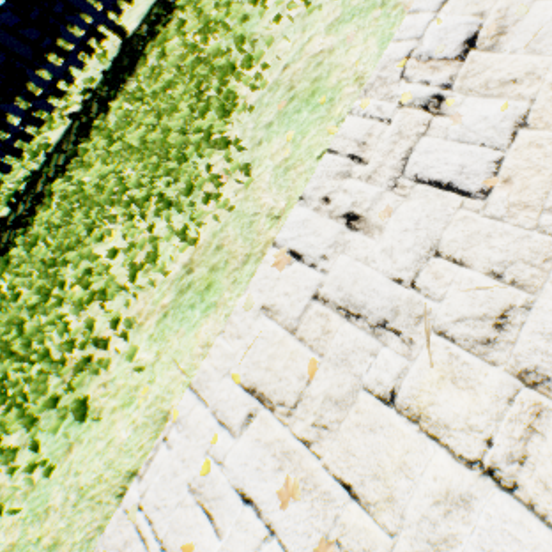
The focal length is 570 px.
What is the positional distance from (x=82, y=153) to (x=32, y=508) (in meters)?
3.35

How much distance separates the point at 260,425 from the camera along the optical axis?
2.93 meters

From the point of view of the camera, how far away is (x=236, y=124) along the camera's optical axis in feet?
14.2

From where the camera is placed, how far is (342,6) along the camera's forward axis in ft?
12.9

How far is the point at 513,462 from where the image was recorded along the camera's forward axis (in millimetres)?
1997

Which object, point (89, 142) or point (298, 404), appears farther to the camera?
point (89, 142)

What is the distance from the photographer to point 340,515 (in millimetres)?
2446

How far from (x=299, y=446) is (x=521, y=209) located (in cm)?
143

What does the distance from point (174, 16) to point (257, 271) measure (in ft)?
13.7

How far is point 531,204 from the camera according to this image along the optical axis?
88.1 inches

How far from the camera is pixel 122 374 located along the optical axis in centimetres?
407

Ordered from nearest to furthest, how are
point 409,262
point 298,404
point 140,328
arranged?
point 409,262
point 298,404
point 140,328

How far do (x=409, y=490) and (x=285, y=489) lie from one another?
2.06ft

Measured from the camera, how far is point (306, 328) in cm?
294

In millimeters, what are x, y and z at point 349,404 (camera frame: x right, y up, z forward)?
(336, -539, 2593)

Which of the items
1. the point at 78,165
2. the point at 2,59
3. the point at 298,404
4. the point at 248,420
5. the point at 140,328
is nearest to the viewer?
the point at 298,404

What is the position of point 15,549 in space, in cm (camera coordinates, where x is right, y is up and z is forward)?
(-151, -158, 415)

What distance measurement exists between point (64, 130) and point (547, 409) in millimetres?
6512

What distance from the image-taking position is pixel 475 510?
2.05 meters

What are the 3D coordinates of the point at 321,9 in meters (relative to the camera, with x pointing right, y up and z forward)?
(0.34, 2.07, 4.13)

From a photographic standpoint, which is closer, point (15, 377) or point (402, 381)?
point (402, 381)

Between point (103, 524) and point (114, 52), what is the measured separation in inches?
216

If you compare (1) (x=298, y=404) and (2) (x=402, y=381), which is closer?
(2) (x=402, y=381)
